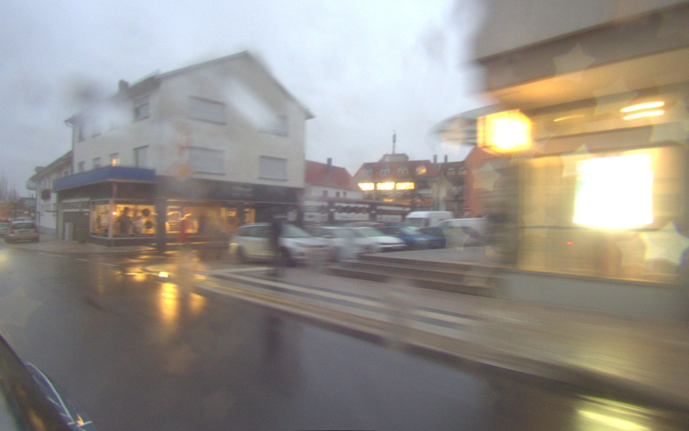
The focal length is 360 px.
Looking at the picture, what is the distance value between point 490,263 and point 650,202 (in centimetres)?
270

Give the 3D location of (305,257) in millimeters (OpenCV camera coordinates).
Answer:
(-1137, 1388, 11936)

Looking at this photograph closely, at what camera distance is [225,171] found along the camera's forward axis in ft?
79.3

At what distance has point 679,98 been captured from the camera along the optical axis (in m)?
5.41

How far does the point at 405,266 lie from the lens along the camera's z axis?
891 cm

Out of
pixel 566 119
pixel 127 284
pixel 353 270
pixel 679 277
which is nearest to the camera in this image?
pixel 679 277

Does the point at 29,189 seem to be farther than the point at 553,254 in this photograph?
Yes

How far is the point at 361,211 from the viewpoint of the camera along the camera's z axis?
41.5m

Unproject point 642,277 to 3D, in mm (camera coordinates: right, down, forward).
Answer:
(4864, 975, 5740)

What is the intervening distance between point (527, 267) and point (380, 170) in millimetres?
71662

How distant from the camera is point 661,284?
549cm

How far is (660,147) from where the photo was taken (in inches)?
224

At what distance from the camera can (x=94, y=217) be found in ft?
77.7

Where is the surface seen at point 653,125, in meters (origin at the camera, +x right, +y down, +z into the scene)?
(4.94, -1.35, 5.62)

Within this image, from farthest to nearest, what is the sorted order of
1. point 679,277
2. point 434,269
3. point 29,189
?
point 29,189 → point 434,269 → point 679,277

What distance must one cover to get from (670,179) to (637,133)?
32.6 inches

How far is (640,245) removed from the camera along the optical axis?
19.7ft

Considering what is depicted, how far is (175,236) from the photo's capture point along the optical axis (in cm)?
2399

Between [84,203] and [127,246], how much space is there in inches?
226

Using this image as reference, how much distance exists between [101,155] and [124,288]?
1171cm

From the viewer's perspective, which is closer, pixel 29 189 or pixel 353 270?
pixel 353 270

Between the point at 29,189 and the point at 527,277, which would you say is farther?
the point at 29,189

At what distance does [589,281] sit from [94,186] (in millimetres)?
26883
